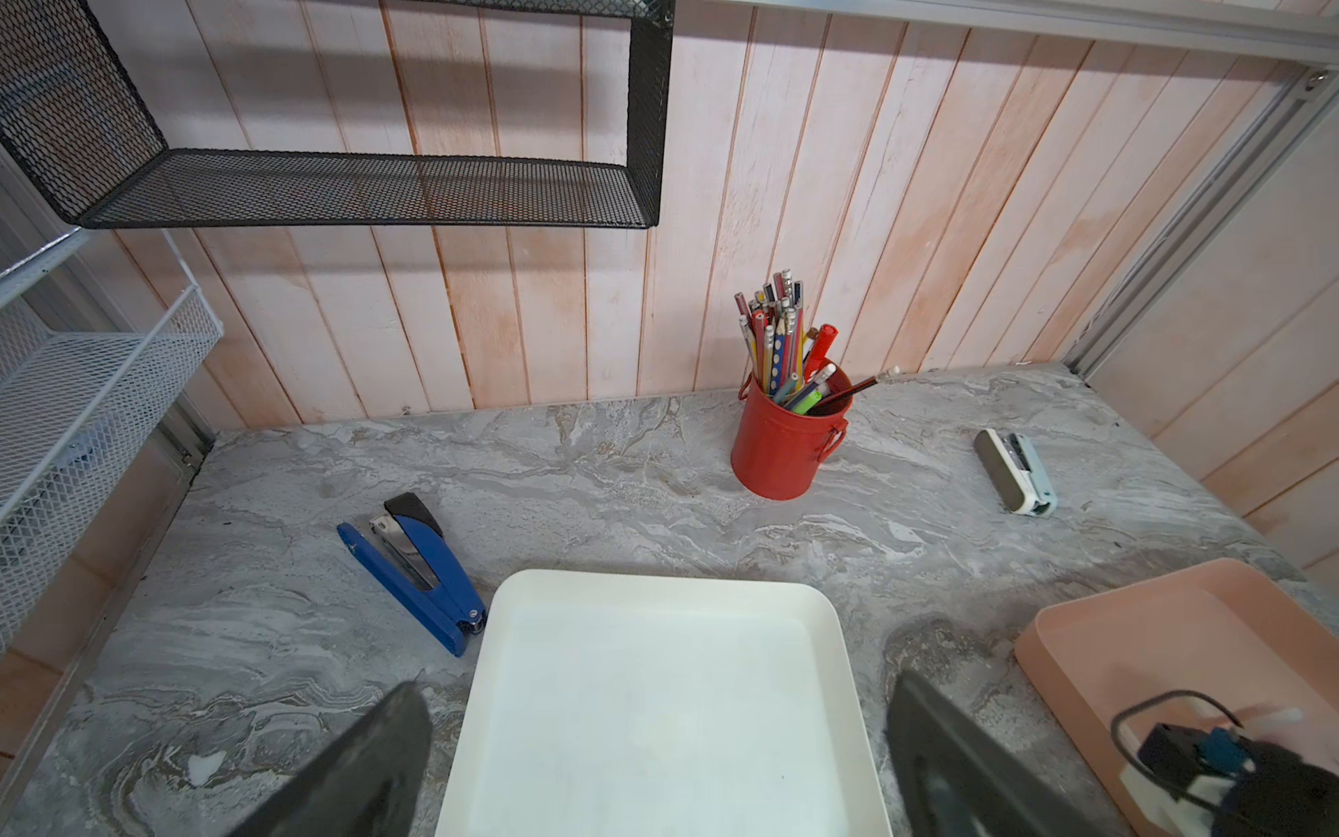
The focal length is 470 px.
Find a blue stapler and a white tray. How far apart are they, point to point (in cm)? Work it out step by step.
Blue stapler: at (420, 573), depth: about 37.7 cm
White tray: at (662, 710), depth: about 34.2 cm
Gap in the image plane: about 21.1 cm
Depth gap = 37.7 - 34.2 = 3.5 cm
Straight-line distance = sqrt(gap in the image plane^2 + depth gap^2) = sqrt(21.1^2 + 3.5^2) = 21.4 cm
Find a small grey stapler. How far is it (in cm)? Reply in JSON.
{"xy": [1011, 460], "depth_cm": 50.5}
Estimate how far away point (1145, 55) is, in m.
0.46
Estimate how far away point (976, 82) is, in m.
0.44
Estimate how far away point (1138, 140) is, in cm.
51.3
